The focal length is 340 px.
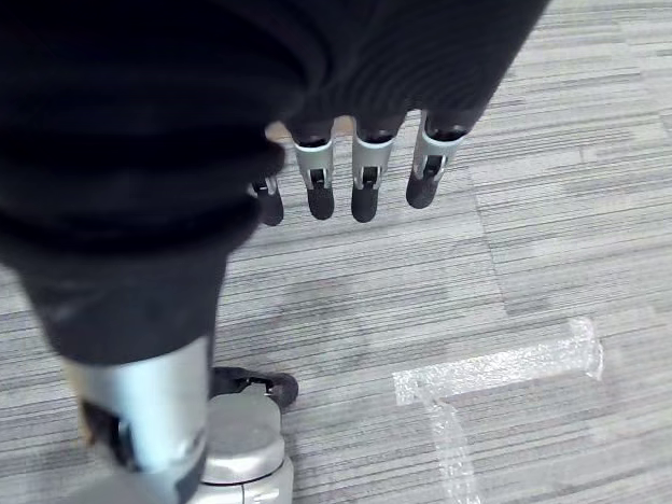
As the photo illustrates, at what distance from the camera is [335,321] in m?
0.594

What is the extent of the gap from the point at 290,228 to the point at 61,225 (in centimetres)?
57.5

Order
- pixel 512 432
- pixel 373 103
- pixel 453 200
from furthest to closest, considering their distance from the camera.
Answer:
pixel 453 200 → pixel 512 432 → pixel 373 103

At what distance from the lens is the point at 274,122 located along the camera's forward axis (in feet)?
0.200

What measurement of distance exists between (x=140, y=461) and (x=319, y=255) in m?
0.493

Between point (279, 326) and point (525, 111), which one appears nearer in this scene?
point (279, 326)

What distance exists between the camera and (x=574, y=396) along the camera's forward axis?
1.942ft

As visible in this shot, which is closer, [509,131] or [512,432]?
[512,432]

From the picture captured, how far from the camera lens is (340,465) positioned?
53.5 centimetres

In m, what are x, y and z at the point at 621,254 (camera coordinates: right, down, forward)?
(0.537, 0.006, 0.669)

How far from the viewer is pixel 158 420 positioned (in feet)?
0.435

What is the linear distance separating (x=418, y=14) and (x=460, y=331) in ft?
2.010

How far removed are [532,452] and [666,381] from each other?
0.281 m

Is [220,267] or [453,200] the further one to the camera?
[453,200]

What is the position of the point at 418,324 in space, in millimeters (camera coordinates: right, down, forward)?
(145, 129, 605)

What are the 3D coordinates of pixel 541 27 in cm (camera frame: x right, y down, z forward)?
(45.2, -49.6, 79.5)

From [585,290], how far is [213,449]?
672mm

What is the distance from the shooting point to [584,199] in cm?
69.4

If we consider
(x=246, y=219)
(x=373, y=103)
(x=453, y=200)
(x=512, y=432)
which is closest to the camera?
(x=246, y=219)

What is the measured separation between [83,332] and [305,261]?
54.3 centimetres

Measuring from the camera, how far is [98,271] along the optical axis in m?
0.062

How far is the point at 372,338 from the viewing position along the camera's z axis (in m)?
0.592

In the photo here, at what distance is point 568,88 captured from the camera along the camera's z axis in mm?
758
